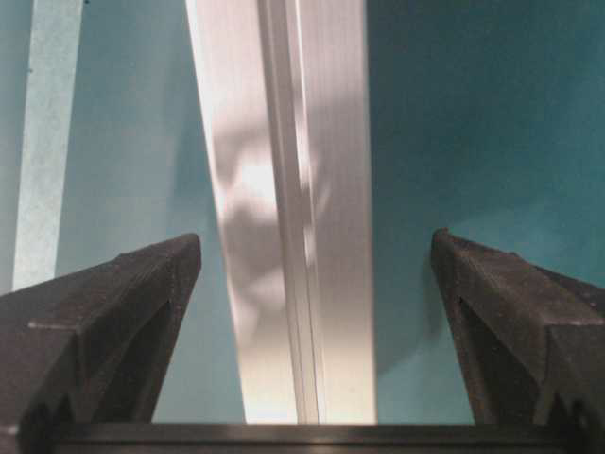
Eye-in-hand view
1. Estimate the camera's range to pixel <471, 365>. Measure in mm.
approx. 136 mm
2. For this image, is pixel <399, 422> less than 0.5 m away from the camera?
yes
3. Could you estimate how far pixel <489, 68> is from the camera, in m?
approx. 0.163 m
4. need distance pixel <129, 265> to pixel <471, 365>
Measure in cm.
approx. 7.6 cm
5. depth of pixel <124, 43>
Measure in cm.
approx. 15.4 cm
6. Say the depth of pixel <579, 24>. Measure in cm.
approx. 16.0 cm
